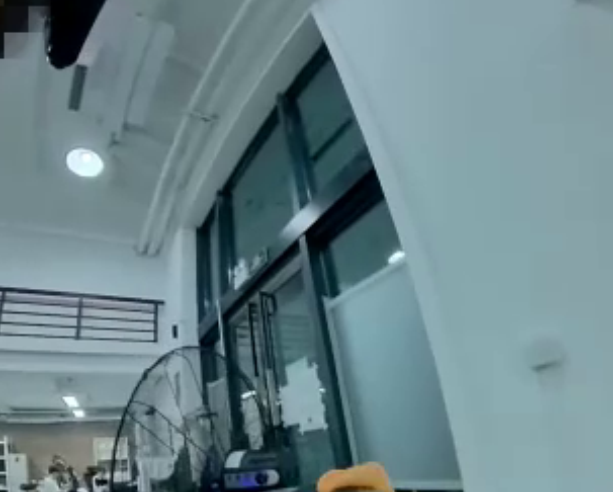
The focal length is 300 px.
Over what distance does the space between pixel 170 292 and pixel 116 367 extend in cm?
135.0

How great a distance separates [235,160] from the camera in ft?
12.98

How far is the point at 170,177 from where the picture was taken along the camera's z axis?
4220 millimetres

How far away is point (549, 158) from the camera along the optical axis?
2.787ft

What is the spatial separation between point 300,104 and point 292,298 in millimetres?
2056

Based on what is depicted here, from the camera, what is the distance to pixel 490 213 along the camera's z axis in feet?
3.22

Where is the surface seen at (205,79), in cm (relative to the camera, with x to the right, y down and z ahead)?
(-108.8, -183.7, 332.1)

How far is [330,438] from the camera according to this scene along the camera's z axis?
5.438 ft

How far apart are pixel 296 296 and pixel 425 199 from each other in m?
1.42

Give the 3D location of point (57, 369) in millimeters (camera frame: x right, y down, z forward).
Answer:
(-3393, 1404, 3328)

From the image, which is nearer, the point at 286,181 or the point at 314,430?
the point at 314,430

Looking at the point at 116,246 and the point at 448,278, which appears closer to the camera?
the point at 448,278

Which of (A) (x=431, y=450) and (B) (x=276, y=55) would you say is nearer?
(A) (x=431, y=450)

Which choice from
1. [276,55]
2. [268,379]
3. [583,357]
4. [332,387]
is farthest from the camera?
[276,55]

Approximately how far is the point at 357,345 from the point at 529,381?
1137mm

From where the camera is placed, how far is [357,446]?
1.55m

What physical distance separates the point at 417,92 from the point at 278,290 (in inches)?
71.17

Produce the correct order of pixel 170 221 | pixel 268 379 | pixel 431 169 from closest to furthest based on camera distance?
pixel 431 169 → pixel 268 379 → pixel 170 221

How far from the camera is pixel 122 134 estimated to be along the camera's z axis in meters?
3.96

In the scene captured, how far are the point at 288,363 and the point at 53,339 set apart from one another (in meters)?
3.50

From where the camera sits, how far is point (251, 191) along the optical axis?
11.922 ft

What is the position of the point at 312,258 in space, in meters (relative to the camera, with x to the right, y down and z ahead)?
(0.043, 0.084, 2.246)

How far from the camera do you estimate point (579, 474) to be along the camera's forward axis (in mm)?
497
